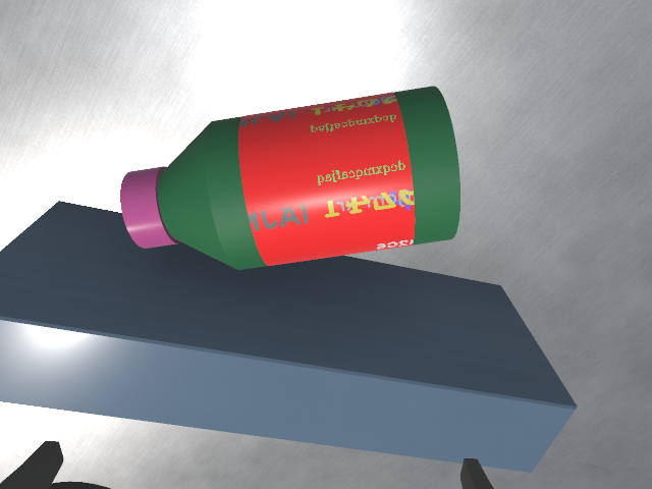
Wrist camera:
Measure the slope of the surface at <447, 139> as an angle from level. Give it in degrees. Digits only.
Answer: 37
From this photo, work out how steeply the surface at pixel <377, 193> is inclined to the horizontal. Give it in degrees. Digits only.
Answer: 11
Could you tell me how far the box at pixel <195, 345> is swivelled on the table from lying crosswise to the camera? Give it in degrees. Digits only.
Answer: 13
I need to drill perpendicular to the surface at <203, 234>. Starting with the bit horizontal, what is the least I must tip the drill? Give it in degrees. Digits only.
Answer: 55
